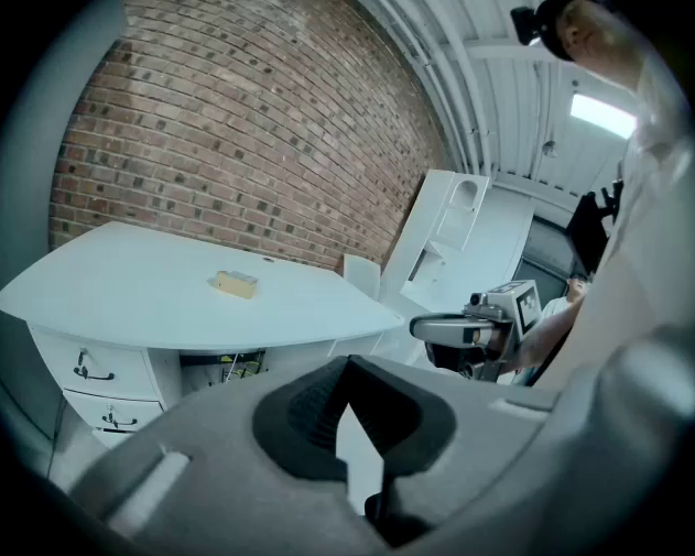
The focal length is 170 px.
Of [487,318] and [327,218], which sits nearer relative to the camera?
[487,318]

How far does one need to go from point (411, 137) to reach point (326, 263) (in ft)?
4.15

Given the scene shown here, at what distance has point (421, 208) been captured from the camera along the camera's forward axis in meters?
1.33

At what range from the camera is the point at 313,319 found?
45.7 cm

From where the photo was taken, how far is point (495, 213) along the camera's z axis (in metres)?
1.68

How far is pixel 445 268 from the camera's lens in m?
1.96

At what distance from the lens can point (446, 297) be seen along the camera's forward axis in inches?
75.11

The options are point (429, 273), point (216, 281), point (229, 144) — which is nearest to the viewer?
point (216, 281)

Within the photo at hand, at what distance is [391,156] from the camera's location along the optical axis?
106.1cm

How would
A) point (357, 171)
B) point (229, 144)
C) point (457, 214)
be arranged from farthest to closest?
point (457, 214), point (357, 171), point (229, 144)

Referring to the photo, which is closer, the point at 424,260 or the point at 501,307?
the point at 501,307

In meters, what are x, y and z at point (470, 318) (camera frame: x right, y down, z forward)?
(0.167, 0.055, 0.192)

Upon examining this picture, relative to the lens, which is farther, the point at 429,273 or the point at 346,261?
the point at 429,273

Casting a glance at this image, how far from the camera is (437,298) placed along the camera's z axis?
1945mm

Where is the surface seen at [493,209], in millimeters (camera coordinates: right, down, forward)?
(1936, -903, 1685)

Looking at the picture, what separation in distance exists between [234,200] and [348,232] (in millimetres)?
728

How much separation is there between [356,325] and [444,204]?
129.4 centimetres

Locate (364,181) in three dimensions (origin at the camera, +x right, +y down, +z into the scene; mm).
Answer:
(110, -650, 1017)

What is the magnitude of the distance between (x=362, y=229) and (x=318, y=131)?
70.6 cm

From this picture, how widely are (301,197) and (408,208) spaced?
3.516ft

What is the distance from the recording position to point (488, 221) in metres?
1.73

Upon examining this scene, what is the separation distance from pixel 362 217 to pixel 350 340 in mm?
870

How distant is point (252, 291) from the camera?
0.40m
